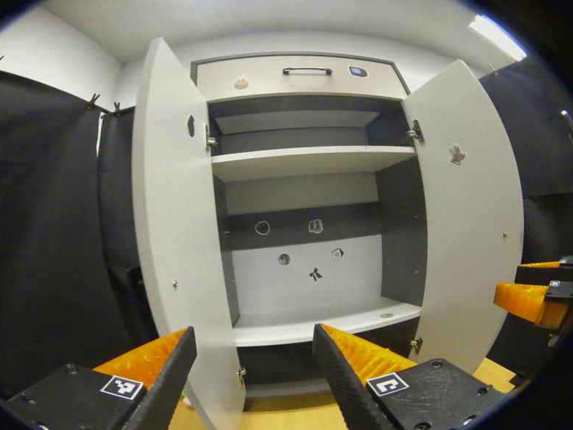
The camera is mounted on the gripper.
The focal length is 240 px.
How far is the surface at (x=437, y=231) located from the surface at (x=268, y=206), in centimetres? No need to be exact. about 43 cm
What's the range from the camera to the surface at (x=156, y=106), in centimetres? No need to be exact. about 19 cm
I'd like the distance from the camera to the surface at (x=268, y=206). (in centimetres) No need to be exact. about 65 cm
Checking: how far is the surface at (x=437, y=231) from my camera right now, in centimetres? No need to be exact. about 38 cm
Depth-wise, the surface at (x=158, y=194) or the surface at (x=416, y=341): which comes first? the surface at (x=158, y=194)
